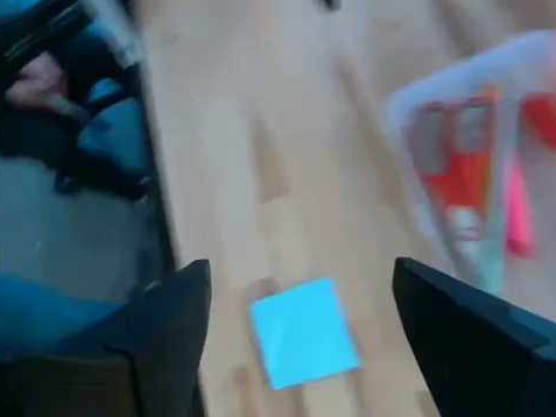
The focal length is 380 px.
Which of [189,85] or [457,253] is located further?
[189,85]

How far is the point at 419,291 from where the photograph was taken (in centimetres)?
9.0

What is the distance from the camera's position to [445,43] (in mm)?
328

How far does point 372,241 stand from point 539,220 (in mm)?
122

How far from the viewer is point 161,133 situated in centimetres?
42.0

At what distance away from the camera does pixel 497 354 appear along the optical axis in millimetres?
64

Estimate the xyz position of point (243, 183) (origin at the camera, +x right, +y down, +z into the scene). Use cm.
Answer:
(-3.4, -2.5, 36.9)

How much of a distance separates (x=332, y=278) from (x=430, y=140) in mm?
143

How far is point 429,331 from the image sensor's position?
0.086m

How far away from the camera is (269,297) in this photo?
336 millimetres

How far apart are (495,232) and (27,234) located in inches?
62.82

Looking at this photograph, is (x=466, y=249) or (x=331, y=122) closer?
(x=466, y=249)

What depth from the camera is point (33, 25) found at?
1.801ft

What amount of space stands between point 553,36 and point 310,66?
19.9 cm

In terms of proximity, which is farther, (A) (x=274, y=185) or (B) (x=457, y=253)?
(A) (x=274, y=185)

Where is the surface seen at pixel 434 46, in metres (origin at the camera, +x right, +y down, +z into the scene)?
(0.137, -0.143, 0.331)

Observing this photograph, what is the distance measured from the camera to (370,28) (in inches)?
13.97
